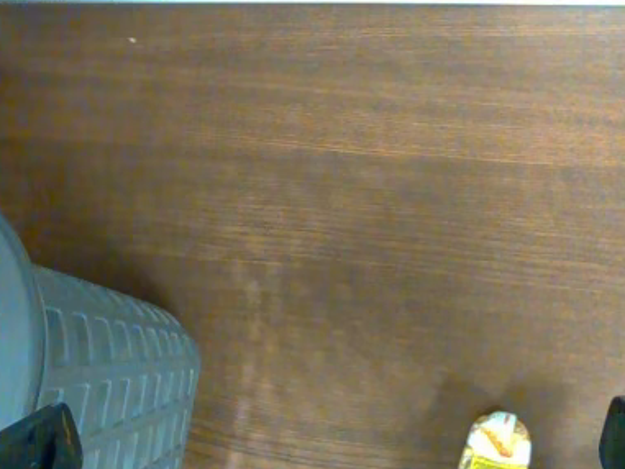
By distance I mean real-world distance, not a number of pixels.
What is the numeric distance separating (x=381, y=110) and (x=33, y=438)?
441 millimetres

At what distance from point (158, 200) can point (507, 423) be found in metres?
0.365

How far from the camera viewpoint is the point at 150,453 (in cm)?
37.0

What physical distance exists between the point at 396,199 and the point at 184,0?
1.004ft

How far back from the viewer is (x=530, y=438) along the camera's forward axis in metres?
0.406

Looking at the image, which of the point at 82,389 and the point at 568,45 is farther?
the point at 568,45

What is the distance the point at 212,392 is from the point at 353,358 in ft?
0.420

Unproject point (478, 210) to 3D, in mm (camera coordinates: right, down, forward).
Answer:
(143, -20, 452)

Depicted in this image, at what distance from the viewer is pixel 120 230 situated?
52.0 cm

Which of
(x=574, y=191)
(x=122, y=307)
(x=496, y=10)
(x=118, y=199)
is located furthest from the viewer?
(x=118, y=199)

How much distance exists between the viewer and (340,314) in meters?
0.459

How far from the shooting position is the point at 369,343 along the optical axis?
1.471ft

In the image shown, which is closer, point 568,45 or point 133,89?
point 568,45

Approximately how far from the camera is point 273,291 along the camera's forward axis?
47.6 cm

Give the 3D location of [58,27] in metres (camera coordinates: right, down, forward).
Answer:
(-0.270, -0.221, 0.584)

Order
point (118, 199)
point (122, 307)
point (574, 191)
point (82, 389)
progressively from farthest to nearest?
point (118, 199) > point (574, 191) > point (122, 307) > point (82, 389)

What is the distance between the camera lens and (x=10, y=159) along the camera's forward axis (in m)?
0.563

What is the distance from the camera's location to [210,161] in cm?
51.5

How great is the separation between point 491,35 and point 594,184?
0.542 feet

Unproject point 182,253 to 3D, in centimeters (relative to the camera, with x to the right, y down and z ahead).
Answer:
(-11.9, 1.8, 50.2)

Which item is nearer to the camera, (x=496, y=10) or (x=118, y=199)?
(x=496, y=10)

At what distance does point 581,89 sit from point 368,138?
19.2 centimetres

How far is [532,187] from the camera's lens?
44.5 centimetres
